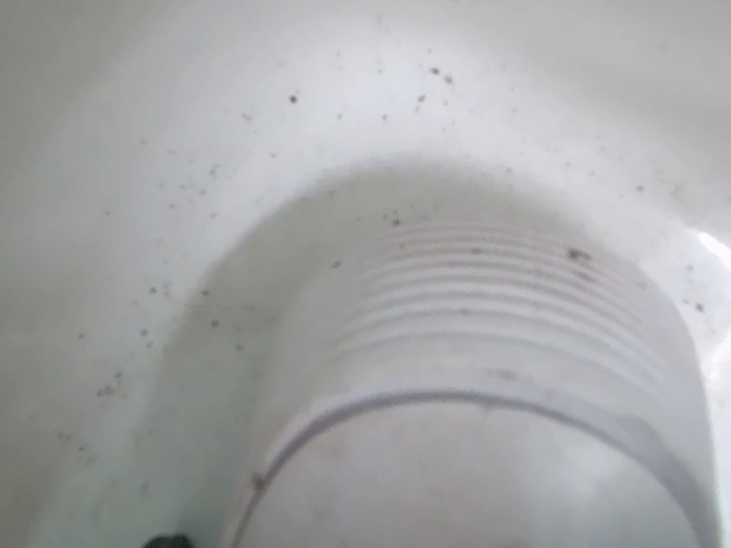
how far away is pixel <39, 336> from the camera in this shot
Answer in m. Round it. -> roughly 0.09 m
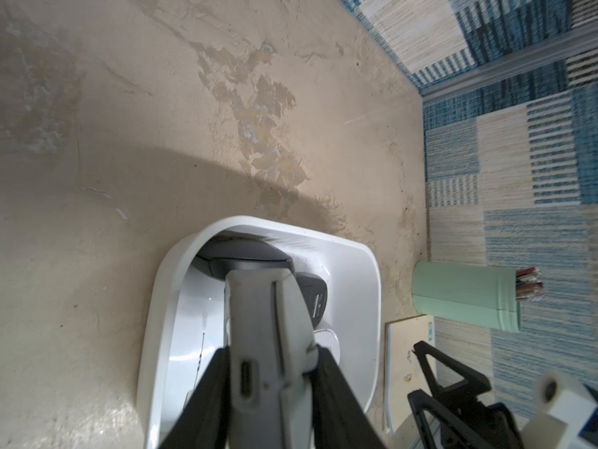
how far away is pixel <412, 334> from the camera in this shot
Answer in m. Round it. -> roughly 0.52 m
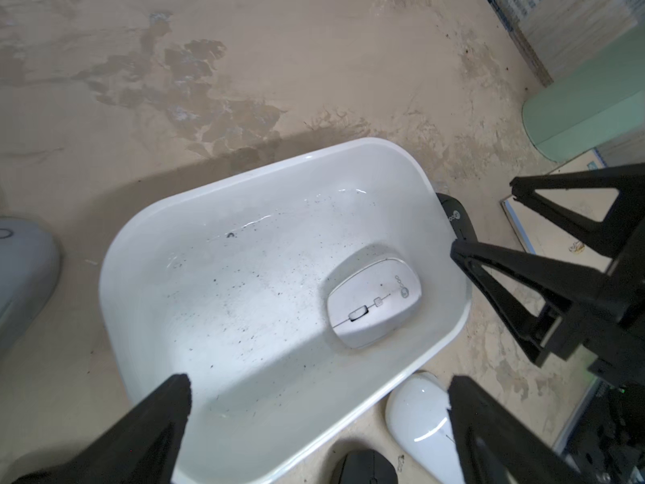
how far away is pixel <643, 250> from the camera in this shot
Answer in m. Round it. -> roughly 0.13 m
